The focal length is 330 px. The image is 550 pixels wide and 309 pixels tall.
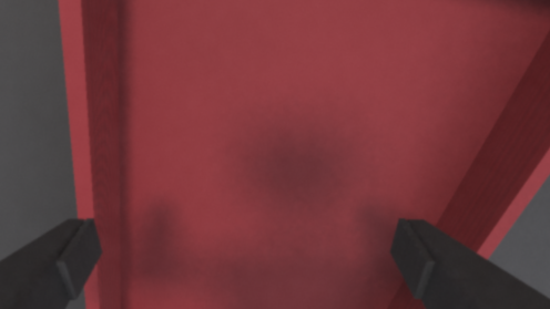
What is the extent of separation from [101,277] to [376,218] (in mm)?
129

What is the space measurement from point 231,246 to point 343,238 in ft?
0.184

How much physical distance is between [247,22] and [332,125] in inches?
2.05

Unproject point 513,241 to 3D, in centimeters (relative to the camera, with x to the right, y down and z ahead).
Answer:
(12.0, 4.4, 17.4)

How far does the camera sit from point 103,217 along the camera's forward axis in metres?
0.131

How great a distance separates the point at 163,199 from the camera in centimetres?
14.9

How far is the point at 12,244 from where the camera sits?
16.2cm

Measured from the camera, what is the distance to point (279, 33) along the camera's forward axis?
0.383 ft

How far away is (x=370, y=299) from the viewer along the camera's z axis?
18.7cm

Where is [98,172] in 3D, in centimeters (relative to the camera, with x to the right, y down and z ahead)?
(-6.6, 0.7, 11.7)

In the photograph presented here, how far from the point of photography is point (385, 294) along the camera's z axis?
0.186 m

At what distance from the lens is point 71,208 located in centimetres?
15.3

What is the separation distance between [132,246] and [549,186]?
0.657 ft

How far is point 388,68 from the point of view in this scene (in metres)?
0.125
